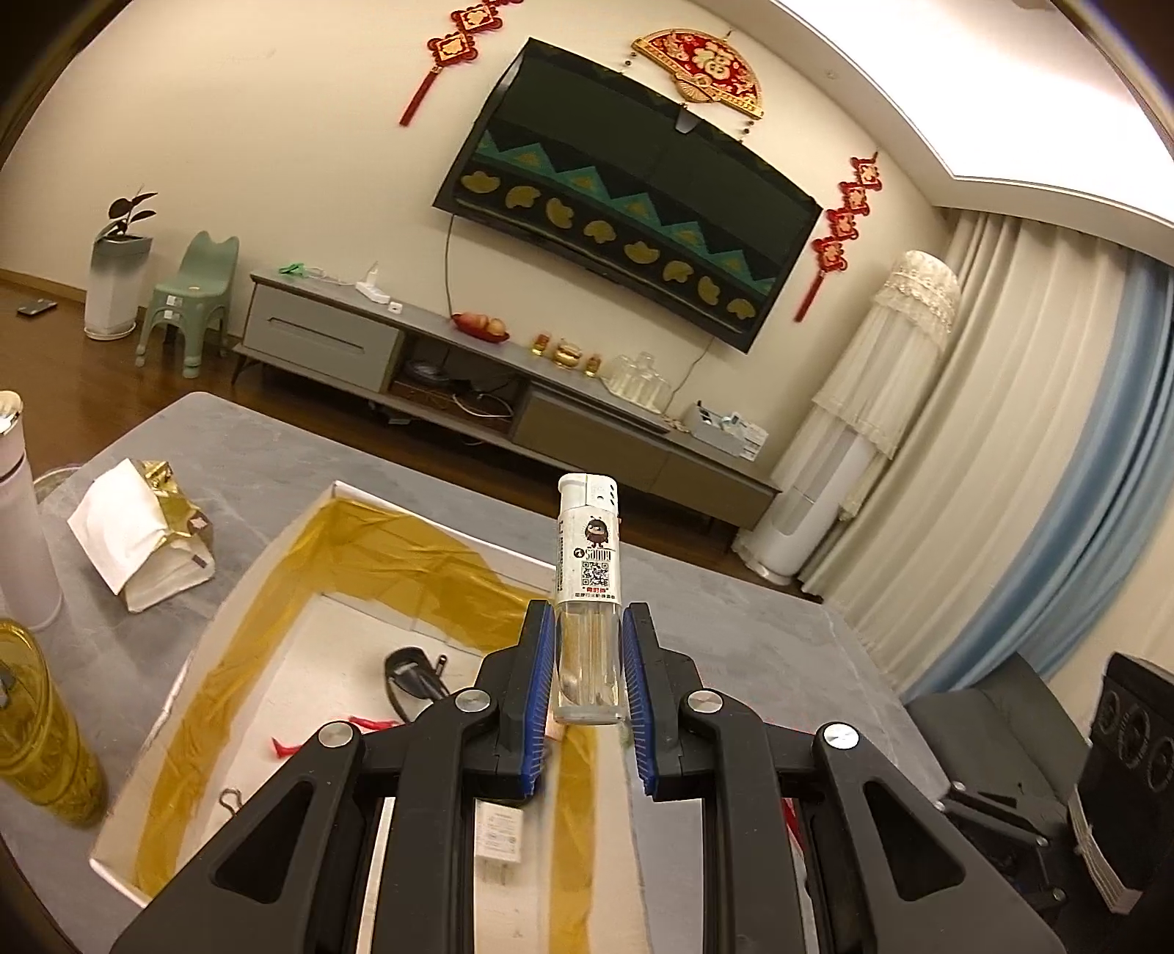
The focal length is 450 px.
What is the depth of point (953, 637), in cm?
132.6
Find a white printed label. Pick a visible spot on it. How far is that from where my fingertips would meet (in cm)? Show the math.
Where the fingertips would meet: at (586, 615), depth ≈ 13.1 cm
White printed label: at (588, 531), depth ≈ 13.8 cm
Ahead = object depth - fingertip depth = 13.8 - 13.1 = 0.7 cm
Right of the fingertips ≈ 0.1 cm
Down from the fingertips ≈ -2.4 cm
Total distance = sqrt(ahead^2 + right^2 + down^2) = sqrt(0.7^2 + 0.1^2 + (-2.4)^2) = 2.5 cm
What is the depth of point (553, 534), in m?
0.625
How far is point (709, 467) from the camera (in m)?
1.752
